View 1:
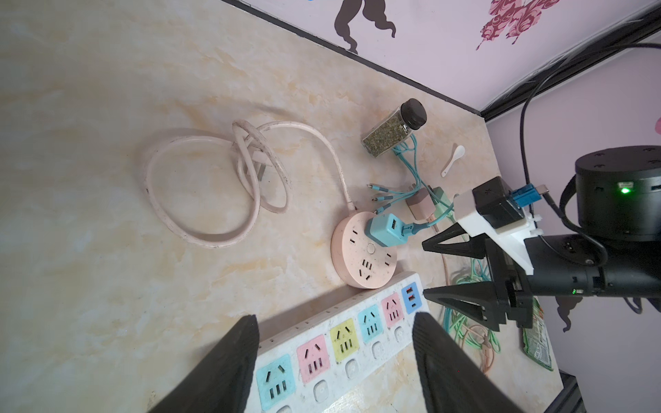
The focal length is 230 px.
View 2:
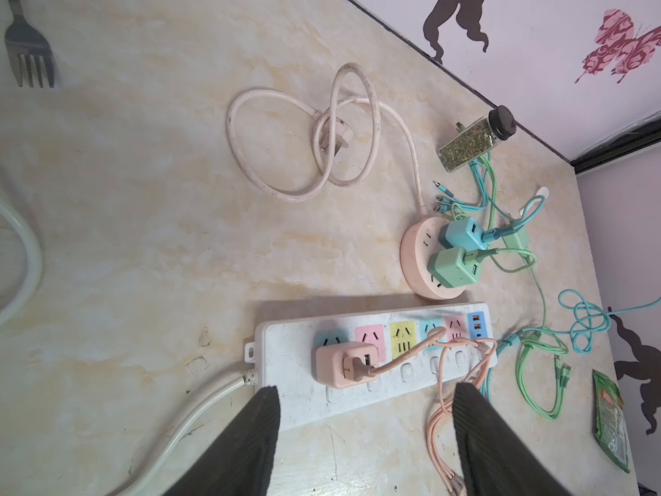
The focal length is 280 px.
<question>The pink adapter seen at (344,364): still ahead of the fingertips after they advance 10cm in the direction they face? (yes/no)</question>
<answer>No.</answer>
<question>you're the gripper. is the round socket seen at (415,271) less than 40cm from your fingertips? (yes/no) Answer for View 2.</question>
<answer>Yes.</answer>
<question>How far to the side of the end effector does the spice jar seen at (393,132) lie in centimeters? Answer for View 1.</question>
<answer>9.7cm right.</answer>
